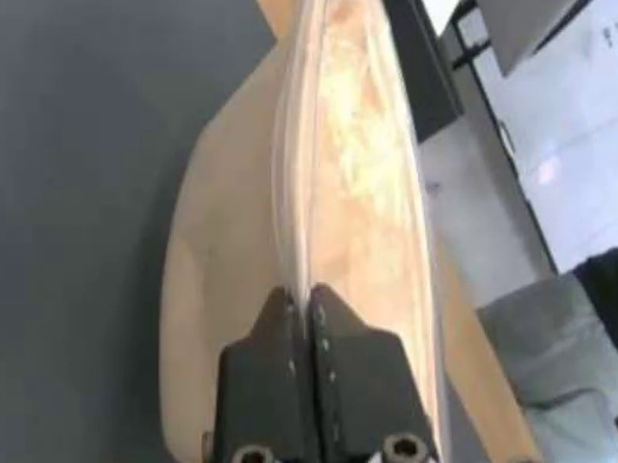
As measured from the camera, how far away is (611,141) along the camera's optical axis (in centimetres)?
266.7

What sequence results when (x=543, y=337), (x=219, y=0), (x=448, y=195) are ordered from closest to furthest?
(x=219, y=0) → (x=543, y=337) → (x=448, y=195)

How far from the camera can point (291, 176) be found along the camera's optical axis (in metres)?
0.155

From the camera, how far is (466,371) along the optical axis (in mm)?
671

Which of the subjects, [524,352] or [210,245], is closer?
[210,245]

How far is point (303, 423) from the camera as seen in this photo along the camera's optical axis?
108 mm

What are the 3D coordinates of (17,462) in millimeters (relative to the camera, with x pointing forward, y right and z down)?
(142, -76, 45)

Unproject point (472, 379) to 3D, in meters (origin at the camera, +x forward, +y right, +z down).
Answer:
(0.694, 0.188, 0.131)

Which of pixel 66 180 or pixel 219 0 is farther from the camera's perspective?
pixel 219 0

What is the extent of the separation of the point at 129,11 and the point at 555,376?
1.134m

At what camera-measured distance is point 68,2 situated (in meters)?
0.228

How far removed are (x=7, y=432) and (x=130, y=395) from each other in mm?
49

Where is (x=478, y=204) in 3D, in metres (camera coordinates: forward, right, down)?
(3.015, 0.834, -0.096)

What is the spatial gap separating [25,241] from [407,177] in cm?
15.3

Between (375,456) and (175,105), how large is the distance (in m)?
0.206

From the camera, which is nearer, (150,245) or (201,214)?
(201,214)

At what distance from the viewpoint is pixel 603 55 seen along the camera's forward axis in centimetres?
252.0

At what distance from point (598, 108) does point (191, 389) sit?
2774mm

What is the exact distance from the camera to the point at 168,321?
189mm

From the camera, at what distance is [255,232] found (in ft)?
0.546

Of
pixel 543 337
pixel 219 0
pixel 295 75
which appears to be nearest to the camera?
pixel 295 75

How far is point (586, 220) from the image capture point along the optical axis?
2.833m

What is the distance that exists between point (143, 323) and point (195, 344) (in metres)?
0.038
